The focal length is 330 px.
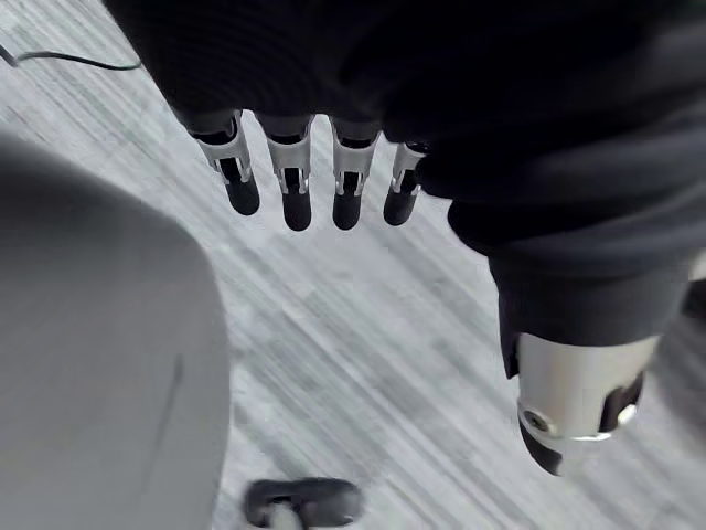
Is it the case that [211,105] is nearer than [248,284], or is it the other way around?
[211,105]

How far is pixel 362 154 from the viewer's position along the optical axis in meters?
0.15

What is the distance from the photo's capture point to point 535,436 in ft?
0.29

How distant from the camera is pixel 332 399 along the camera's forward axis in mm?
554

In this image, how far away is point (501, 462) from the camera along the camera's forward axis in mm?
588

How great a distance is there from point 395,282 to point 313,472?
1.095 feet

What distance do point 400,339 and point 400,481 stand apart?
0.751 feet

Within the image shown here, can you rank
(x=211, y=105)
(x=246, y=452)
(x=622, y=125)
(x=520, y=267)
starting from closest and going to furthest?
(x=622, y=125) < (x=520, y=267) < (x=211, y=105) < (x=246, y=452)

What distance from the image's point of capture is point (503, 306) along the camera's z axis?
0.248 ft

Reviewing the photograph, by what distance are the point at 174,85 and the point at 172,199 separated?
0.52 metres

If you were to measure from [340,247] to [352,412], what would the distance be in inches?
10.85

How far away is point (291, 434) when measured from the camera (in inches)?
20.99

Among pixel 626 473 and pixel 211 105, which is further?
pixel 626 473

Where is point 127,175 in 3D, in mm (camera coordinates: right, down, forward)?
(-365, -156, 520)

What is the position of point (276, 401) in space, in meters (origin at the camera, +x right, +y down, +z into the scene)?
(-0.139, 0.203, 0.539)

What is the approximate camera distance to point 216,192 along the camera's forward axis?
54.6 cm

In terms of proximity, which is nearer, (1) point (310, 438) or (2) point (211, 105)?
(2) point (211, 105)

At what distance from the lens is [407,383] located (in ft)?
1.90

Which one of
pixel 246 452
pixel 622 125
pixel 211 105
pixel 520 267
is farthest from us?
pixel 246 452

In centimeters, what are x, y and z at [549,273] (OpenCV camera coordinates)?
(3.3, 0.0, 5.8)

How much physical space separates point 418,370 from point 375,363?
7.8 centimetres

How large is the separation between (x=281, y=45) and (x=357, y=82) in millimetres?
16

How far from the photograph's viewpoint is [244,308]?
1.771 feet
